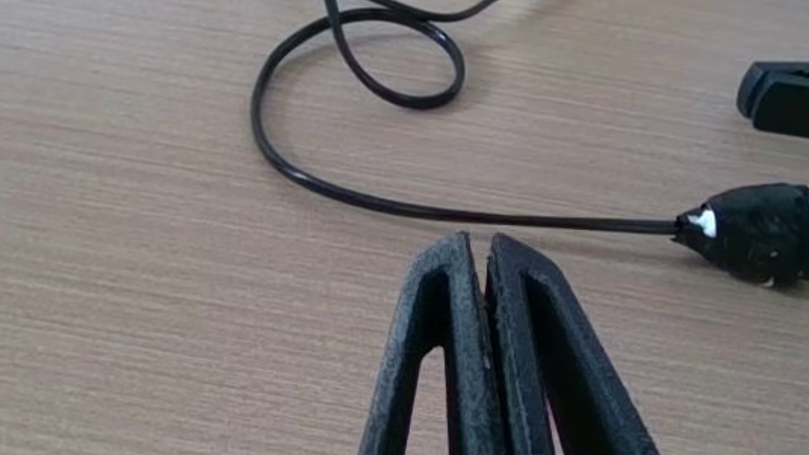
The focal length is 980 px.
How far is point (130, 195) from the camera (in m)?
0.309
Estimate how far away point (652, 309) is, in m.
0.300
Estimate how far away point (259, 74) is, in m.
0.366
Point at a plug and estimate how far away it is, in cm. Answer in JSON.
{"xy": [761, 230], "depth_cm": 30.8}
